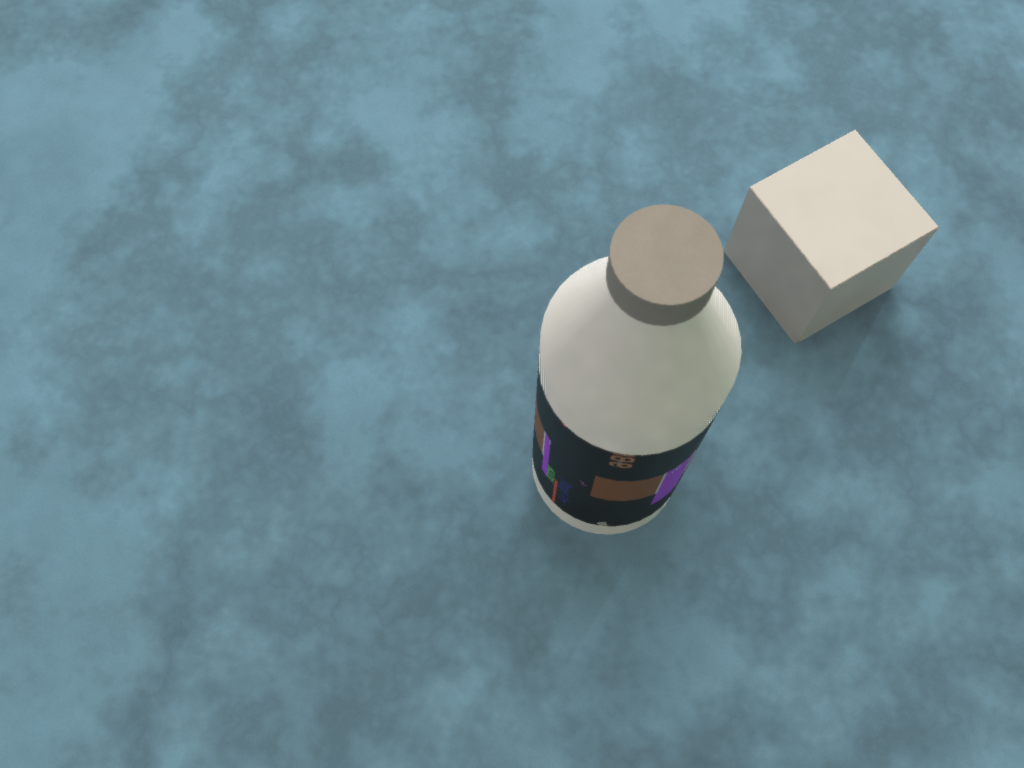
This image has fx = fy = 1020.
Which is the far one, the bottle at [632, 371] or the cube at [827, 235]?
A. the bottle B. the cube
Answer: B.
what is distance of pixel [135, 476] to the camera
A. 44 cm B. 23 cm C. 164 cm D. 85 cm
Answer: A.
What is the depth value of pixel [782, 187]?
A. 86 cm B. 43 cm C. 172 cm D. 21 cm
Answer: B.
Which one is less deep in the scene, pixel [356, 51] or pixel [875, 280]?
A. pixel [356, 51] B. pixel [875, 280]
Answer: B.
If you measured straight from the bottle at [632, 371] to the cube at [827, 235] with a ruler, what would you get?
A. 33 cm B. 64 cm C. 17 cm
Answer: C.
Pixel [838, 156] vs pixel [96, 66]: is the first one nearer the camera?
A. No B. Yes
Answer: B.
